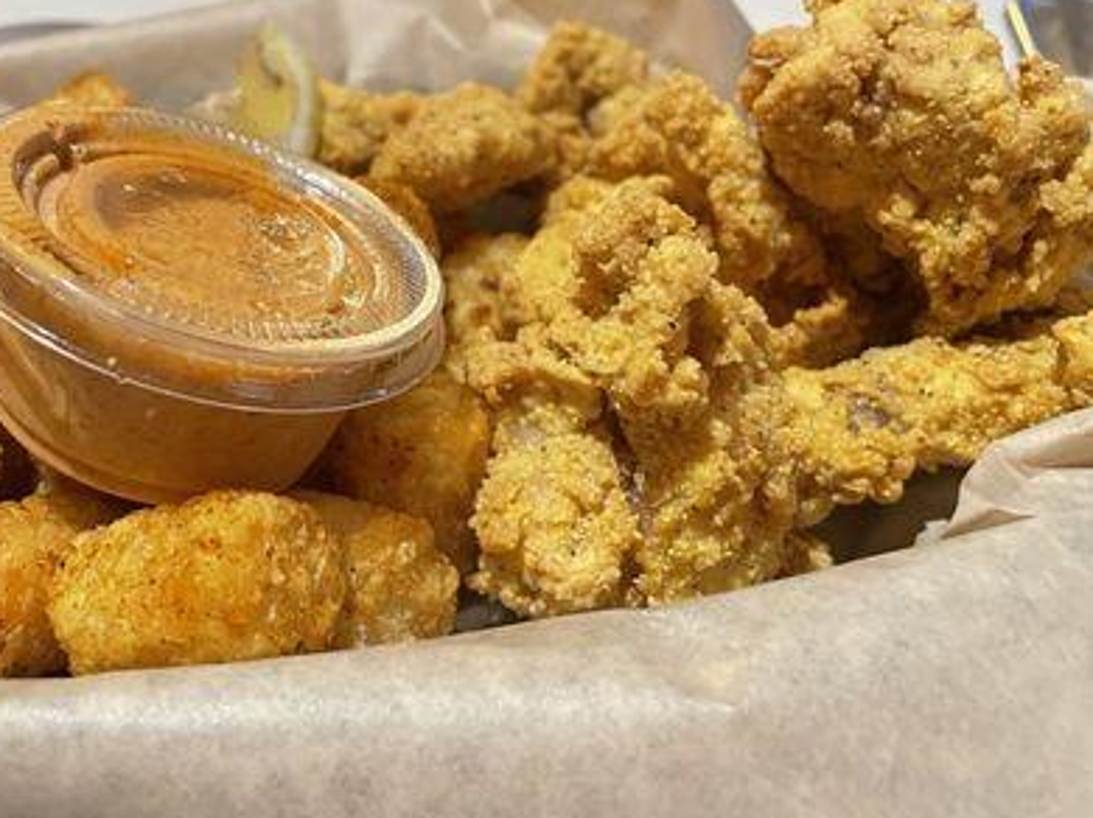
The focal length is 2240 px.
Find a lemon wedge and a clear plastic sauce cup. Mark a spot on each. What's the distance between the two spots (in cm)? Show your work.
Lemon wedge: pixel (276, 93), depth ≈ 37.9 cm
Clear plastic sauce cup: pixel (183, 295), depth ≈ 29.2 cm
Difference in the image plane ≈ 3.5 cm
Depth difference = 37.9 − 29.2 = 8.7 cm
Total distance = √(difference in the image plane² + depth difference²) = √(3.5² + 8.7²) = 9.4 cm
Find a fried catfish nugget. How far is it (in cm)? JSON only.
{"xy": [668, 382], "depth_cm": 29.3}
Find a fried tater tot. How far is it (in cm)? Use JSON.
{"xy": [200, 584], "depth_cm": 27.1}
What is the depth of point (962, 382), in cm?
30.6
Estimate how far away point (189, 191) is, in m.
0.319
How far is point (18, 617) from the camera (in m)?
0.283
